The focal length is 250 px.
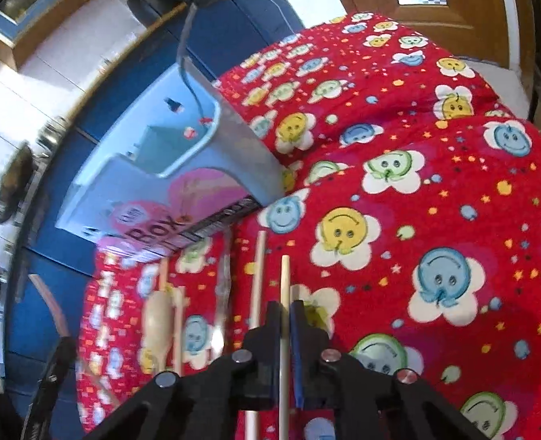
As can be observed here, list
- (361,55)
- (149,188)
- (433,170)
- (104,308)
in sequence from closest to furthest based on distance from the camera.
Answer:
(433,170), (149,188), (361,55), (104,308)

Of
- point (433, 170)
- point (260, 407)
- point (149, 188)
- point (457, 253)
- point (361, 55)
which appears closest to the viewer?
point (260, 407)

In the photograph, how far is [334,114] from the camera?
18.3cm

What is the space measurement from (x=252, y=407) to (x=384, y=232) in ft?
0.334

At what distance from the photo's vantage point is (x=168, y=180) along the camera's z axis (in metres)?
0.143

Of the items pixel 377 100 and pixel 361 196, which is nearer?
pixel 361 196

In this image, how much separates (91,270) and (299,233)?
782mm

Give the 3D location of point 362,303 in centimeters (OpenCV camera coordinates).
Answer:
(4.4, 3.9, 10.8)

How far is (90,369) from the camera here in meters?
0.237

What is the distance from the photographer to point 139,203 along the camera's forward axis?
156 millimetres

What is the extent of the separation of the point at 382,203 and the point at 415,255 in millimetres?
35

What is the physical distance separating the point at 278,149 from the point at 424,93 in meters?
0.133

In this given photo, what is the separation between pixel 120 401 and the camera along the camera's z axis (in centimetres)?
17.7

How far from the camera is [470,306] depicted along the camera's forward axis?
7.7 centimetres

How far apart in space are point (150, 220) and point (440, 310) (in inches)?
7.57

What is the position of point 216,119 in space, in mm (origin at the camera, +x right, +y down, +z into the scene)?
(-31, -59, 134)

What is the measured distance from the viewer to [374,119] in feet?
0.564

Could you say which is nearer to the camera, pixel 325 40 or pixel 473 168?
pixel 473 168

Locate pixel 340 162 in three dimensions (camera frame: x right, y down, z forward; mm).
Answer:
(51, -44, 176)

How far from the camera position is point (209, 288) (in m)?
0.171

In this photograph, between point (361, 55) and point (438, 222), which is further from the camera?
point (361, 55)

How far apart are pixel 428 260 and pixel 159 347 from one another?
0.640 ft

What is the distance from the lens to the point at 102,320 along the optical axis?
0.259 meters
